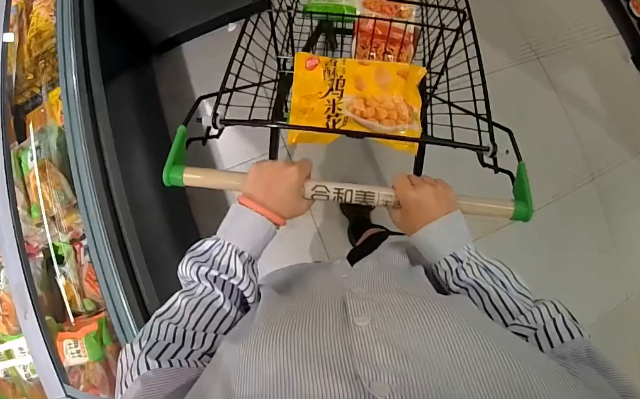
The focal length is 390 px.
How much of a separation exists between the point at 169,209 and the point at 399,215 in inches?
42.82

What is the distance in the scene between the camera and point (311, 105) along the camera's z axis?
68.9 centimetres

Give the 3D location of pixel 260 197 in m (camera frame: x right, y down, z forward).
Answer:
(-0.075, -0.002, 0.489)

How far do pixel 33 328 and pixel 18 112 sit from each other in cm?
90.7

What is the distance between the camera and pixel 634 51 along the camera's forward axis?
1412 millimetres

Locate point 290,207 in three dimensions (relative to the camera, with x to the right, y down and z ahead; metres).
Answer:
(-0.038, 0.010, 0.492)

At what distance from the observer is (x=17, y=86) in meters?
0.952

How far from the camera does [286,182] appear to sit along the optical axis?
1.587 feet

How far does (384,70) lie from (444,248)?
1.285 feet

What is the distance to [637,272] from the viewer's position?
51.12 inches

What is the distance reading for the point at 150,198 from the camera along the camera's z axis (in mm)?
1339

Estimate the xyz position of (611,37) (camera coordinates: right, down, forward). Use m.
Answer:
(1.525, -0.840, 1.462)

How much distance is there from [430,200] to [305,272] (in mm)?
194

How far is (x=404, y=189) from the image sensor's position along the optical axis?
0.478m

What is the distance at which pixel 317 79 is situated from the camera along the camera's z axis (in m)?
0.693

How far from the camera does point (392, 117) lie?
688 millimetres

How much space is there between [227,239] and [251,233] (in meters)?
0.031
